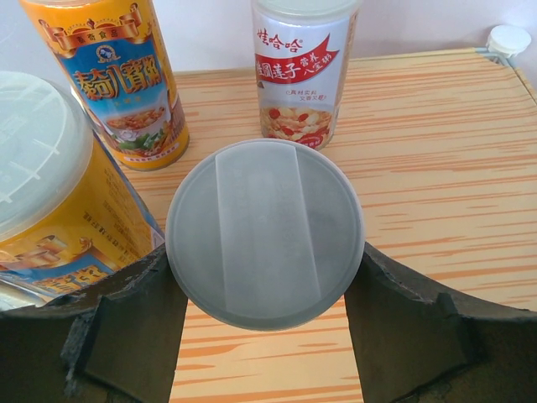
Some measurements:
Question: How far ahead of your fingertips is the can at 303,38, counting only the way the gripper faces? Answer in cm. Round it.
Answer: 11 cm ahead.

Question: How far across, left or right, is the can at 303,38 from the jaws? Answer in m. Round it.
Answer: Roughly 0.02 m to the right.

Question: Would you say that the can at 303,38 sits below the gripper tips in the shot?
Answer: No.

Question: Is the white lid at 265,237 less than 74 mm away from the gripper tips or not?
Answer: yes

